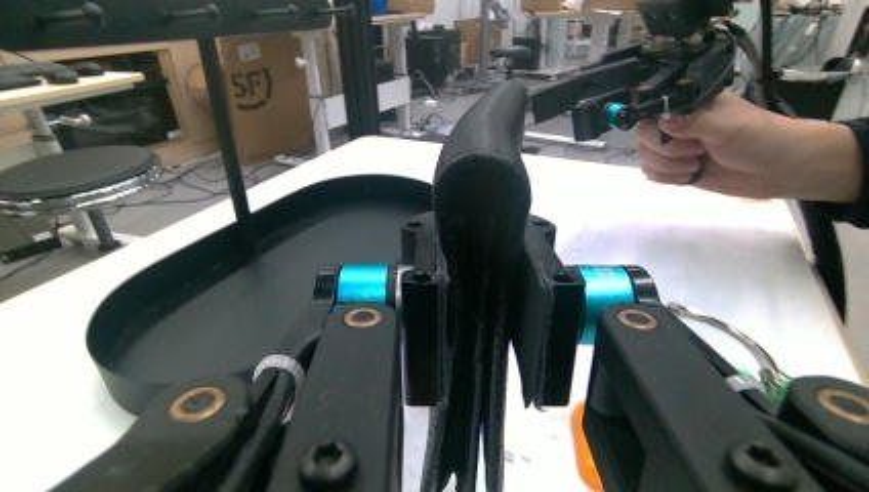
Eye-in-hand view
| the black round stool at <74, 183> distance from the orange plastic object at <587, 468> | 1.059 metres. |
